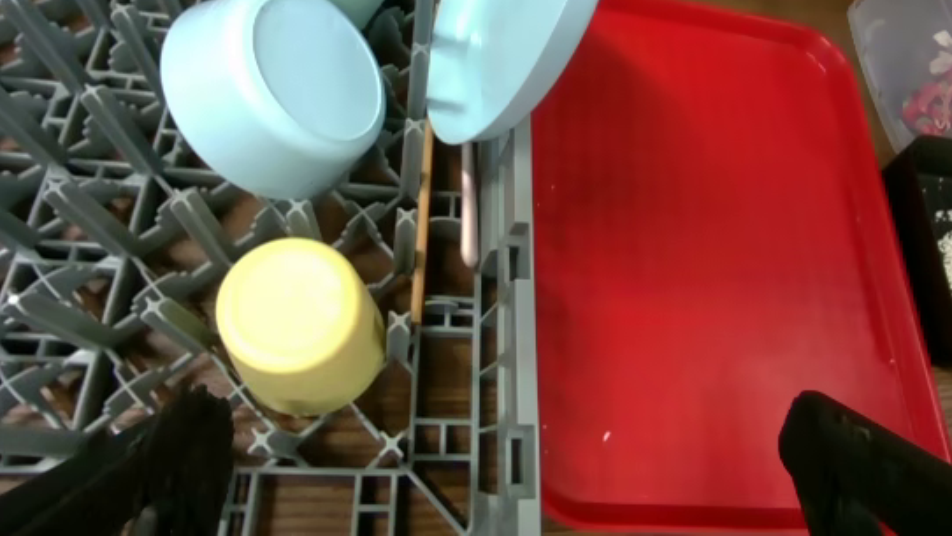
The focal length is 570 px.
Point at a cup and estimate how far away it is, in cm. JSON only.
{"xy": [301, 325], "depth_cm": 22.6}
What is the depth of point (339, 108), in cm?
29.9
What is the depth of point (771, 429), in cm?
36.9
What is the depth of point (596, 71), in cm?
45.9
